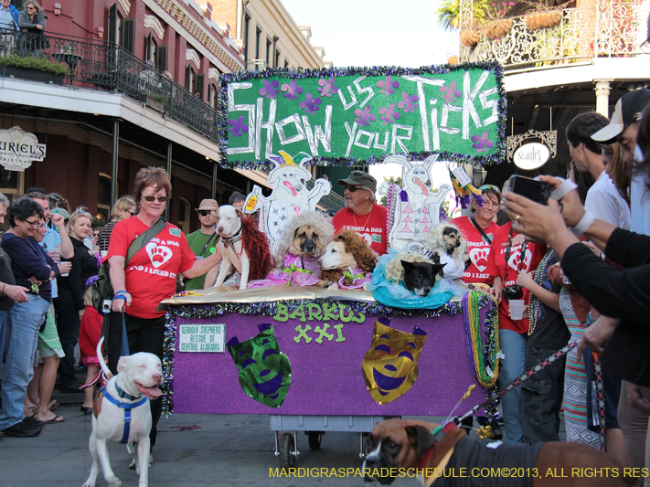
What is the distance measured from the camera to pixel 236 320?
4.58m

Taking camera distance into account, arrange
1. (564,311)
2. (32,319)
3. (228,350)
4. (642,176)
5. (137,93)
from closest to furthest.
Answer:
(642,176)
(564,311)
(228,350)
(32,319)
(137,93)

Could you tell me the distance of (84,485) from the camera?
4.11 metres

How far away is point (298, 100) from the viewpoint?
254 inches

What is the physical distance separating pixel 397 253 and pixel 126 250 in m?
2.17

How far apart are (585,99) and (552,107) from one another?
32.3 inches

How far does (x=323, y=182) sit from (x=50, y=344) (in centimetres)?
331

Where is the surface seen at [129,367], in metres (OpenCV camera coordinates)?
(-1.30, 0.83, 3.98)

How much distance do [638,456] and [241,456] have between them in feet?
10.5

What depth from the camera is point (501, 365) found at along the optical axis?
450 centimetres

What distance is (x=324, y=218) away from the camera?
17.8ft

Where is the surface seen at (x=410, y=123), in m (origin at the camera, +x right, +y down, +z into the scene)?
(0.89, -1.25, 6.20)

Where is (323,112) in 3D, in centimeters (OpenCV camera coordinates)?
(-2, -140, 636)

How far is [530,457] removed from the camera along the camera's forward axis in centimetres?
258

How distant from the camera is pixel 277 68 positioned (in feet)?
21.6

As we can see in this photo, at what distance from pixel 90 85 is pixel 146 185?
40.1 ft

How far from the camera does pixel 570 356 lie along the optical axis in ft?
12.0

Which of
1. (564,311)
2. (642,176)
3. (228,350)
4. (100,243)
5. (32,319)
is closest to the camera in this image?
(642,176)

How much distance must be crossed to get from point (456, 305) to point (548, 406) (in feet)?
3.03

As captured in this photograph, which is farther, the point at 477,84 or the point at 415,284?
the point at 477,84

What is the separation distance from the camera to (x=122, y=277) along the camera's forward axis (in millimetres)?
4693

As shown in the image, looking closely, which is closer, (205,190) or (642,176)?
(642,176)

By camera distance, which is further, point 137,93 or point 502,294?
point 137,93
